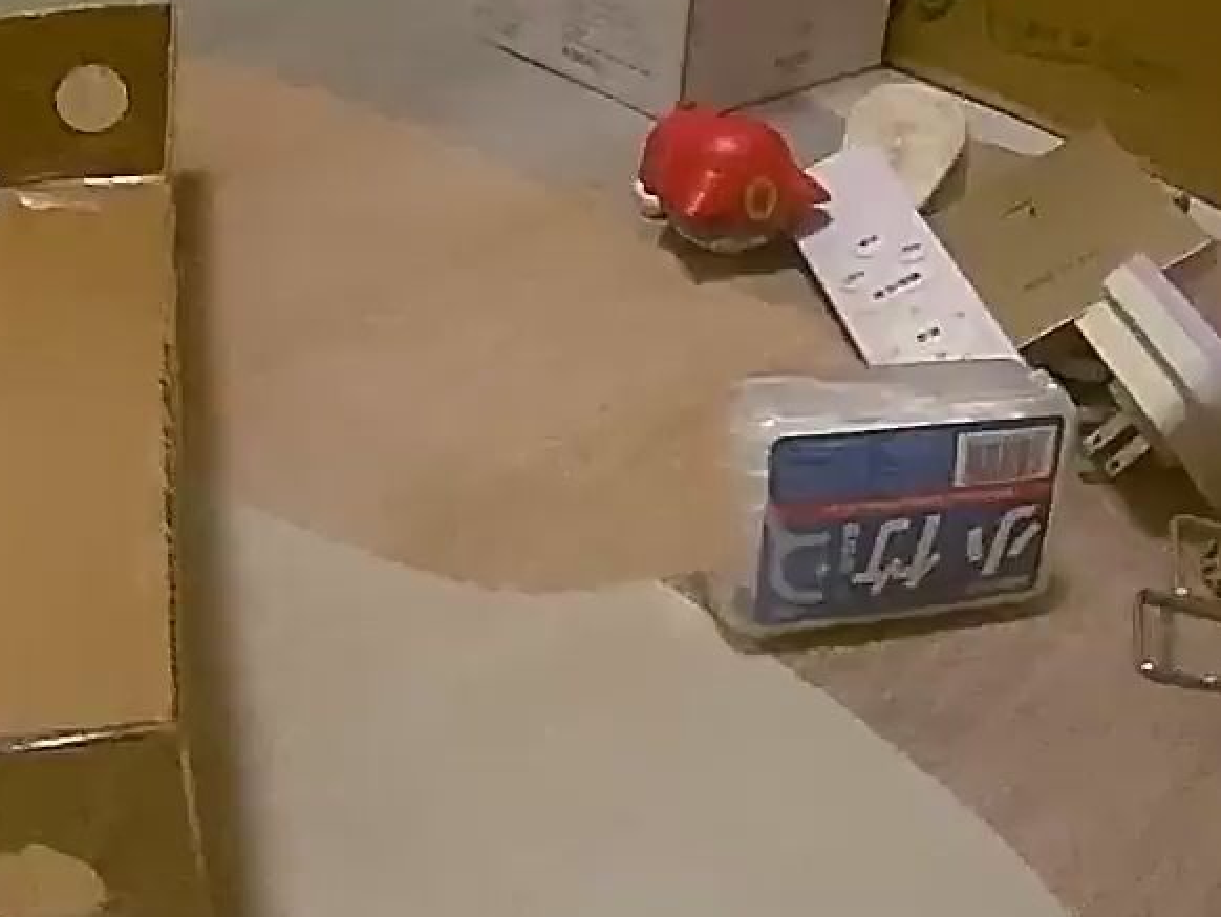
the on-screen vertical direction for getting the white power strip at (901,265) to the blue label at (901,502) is down
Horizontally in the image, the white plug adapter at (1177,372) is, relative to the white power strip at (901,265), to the right.
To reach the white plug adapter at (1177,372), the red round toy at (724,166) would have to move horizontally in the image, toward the right.
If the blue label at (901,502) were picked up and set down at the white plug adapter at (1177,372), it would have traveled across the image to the right.
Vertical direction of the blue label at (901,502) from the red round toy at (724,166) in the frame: down
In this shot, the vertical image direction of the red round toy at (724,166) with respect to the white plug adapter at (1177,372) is up.
